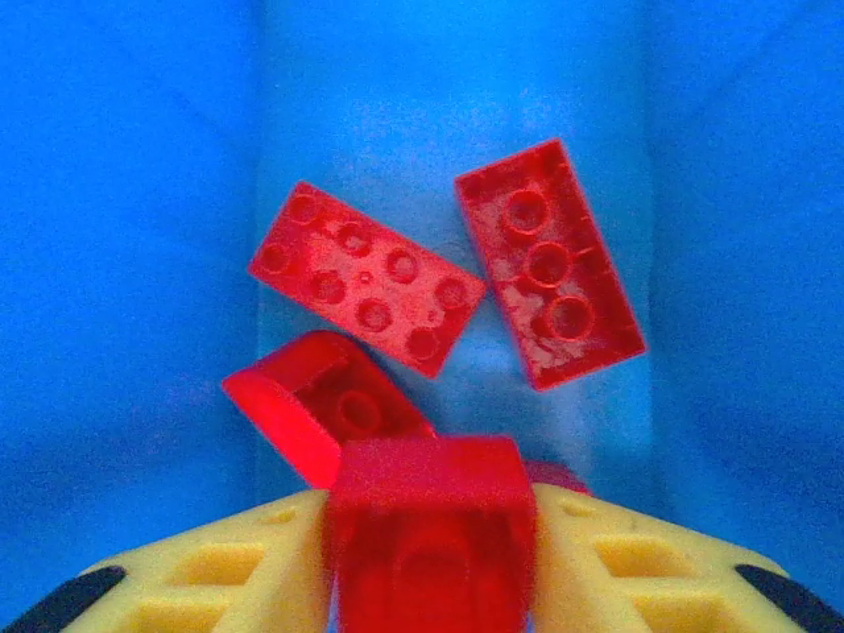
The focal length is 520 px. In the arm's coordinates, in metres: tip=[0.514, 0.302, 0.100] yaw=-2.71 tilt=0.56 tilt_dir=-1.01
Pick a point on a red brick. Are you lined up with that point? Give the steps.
Red brick: pixel (429, 528)
Going straight down, the gripper lands at: (429, 512)
Error right in the picture ≈ 0.001 m
Error up in the picture ≈ 0.002 m
Picture right, in the arm's axes = (cos(yaw), sin(yaw)) = (cos(-2.71), sin(-2.71)) = (-0.908, -0.418)
Picture up, in the arm's axes = (-sin(yaw), cos(yaw)) = (0.418, -0.908)
Move = error right × picture right + error up × picture up = 0.001 × (-0.908, -0.418) + 0.002 × (0.418, -0.908) = (0.000, -0.002) m
Target = tip + move = (0.514, 0.302) + (0.000, -0.002) = (0.514, 0.300) m
Distance to move = √(0.000² + (-0.002)²) = 0.002 m
Lined up (within 0.02 m)? 0.002 < 0.02, so yes
